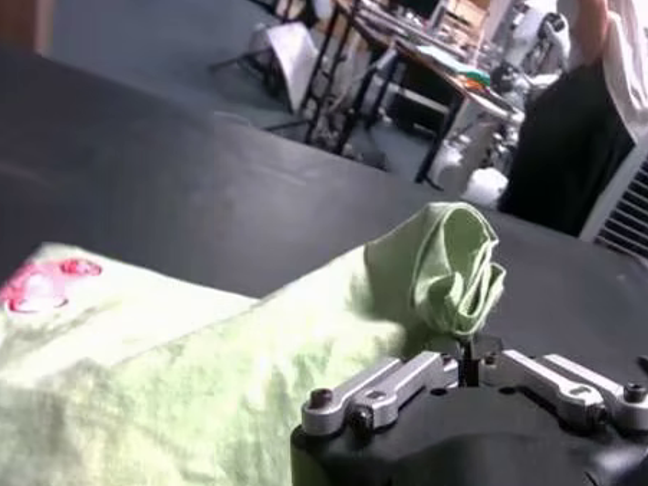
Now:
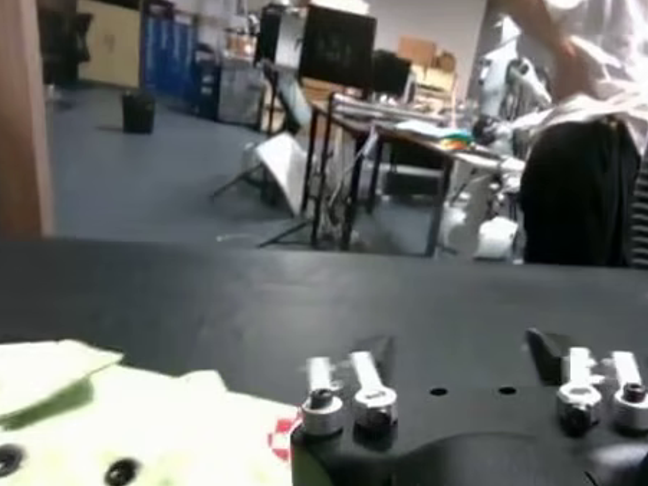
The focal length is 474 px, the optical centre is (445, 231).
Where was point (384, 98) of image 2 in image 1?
[410, 16]
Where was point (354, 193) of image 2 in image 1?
[357, 105]
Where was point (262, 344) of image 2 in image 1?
[249, 222]
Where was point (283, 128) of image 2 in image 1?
[300, 18]
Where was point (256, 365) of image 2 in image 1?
[240, 240]
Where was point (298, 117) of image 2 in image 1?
[318, 10]
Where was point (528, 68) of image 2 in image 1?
[563, 26]
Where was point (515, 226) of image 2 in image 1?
[505, 181]
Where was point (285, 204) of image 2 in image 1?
[285, 97]
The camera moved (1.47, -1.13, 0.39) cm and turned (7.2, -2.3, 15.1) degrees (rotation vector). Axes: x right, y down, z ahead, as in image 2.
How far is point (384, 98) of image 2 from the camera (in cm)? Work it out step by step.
In image 1: (410, 16)
Lens distortion: small
Without the rotation = (410, 16) rotated by (-7.2, 2.3, -15.1) degrees = (386, 97)
Disparity in x = 386 - 384 = 2 px, too small to triangulate
Estimated depth ≈ 397.8 cm
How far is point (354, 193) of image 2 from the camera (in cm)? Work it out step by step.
In image 1: (357, 105)
Lens distortion: small
Without the rotation = (357, 105) rotated by (-7.2, 2.3, -15.1) degrees = (357, 191)
Disparity in x = 357 - 354 = 3 px, too small to triangulate
Estimated depth ≈ 226.4 cm
